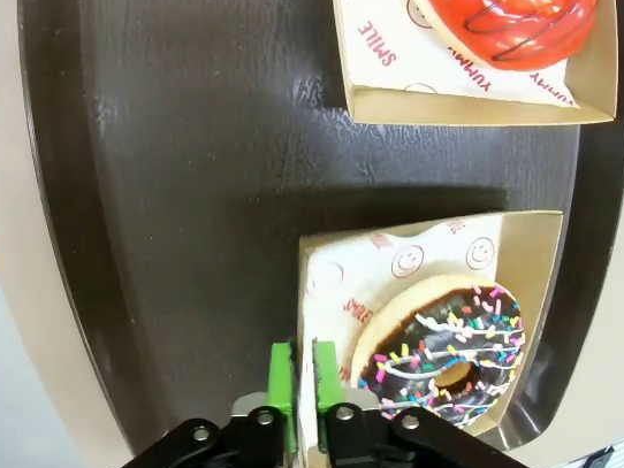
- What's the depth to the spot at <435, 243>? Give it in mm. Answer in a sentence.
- Seen from the camera, the spot at <435, 243> lies at a depth of 172mm.
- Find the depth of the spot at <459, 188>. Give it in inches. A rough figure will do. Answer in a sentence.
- The range from the camera to the spot at <459, 188> is 8in.
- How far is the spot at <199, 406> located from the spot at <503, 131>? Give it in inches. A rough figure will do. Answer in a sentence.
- The segment joining the spot at <199, 406> and the spot at <503, 131> has a length of 9in.
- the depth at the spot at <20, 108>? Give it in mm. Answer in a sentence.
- The range from the camera to the spot at <20, 108> is 167mm.
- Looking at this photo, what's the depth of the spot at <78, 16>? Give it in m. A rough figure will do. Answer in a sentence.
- In this image, the depth of the spot at <78, 16> is roughly 0.15m.
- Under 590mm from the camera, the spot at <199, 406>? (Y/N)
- Y
